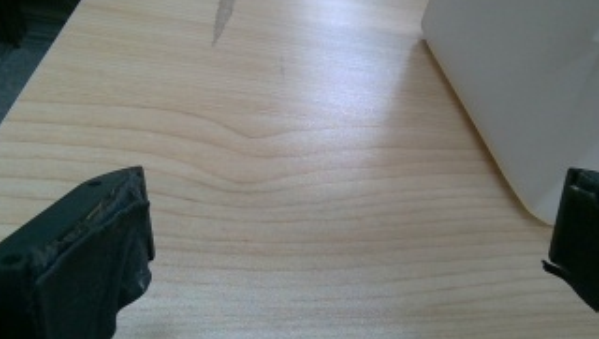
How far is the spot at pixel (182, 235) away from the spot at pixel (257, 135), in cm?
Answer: approx. 5.5 cm
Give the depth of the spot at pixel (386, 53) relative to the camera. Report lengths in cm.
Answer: approx. 23.4 cm
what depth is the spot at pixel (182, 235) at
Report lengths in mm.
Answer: approx. 131 mm
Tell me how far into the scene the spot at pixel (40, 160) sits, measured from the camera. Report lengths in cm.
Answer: approx. 14.0 cm
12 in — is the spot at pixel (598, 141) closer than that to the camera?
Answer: yes
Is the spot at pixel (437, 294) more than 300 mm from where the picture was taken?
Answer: no
